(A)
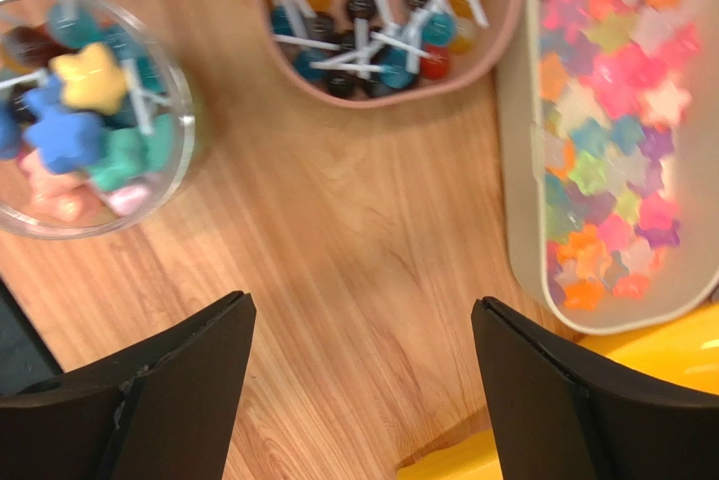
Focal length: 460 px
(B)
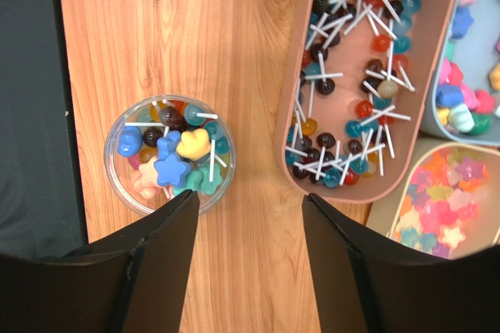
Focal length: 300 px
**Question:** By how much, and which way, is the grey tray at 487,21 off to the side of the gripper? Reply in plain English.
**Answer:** Probably 0.199 m to the right.

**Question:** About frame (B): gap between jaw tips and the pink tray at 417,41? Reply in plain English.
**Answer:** Roughly 0.190 m.

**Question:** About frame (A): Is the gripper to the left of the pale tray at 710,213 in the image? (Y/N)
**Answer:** Y.

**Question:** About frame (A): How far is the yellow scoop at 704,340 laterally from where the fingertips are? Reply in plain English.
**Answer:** About 0.177 m to the right, I think.

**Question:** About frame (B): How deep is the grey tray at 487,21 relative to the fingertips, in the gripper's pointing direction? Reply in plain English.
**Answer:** Close to 0.171 m.

